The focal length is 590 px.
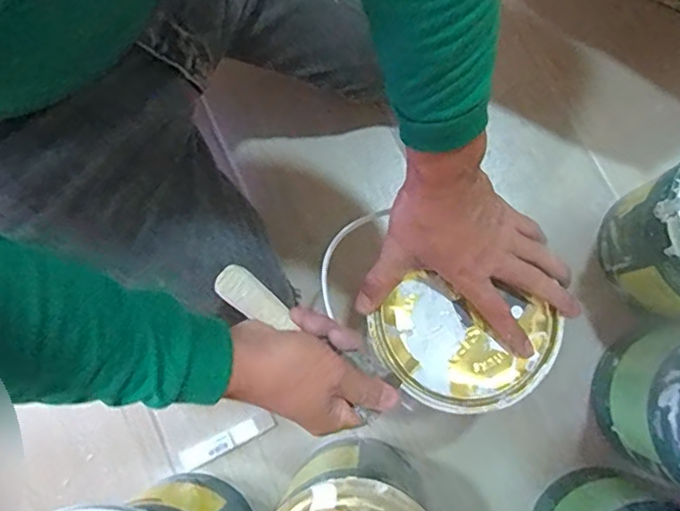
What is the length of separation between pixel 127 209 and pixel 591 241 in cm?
52.8

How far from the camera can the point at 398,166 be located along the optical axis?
2.373ft

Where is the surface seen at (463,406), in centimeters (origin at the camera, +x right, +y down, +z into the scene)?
(10.1, 12.2, 48.0)

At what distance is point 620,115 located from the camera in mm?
705

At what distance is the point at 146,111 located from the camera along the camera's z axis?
1.528 feet

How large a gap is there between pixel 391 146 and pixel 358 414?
1.196 feet

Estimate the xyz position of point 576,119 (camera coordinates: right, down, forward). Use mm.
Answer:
(297, -171, 711)

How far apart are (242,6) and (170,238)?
0.203 metres

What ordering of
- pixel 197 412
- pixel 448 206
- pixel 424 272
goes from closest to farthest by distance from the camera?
pixel 448 206 < pixel 424 272 < pixel 197 412

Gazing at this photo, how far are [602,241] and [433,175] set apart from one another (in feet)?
1.142

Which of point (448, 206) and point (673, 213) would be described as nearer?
point (448, 206)

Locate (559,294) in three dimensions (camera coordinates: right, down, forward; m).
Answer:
(0.179, 0.031, 0.472)

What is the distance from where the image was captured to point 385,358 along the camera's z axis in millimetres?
486

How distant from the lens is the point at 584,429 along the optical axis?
26.25 inches

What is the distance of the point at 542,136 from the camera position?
0.710 m

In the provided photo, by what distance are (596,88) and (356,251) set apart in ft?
1.195

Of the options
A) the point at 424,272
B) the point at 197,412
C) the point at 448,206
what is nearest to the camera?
the point at 448,206

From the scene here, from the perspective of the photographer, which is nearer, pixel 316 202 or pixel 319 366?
pixel 319 366

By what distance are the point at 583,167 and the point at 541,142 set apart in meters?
0.059

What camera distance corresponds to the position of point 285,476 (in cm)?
67.5

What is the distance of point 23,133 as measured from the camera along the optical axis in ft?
1.440

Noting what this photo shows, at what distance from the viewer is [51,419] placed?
2.314 feet

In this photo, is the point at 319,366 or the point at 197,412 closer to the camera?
the point at 319,366
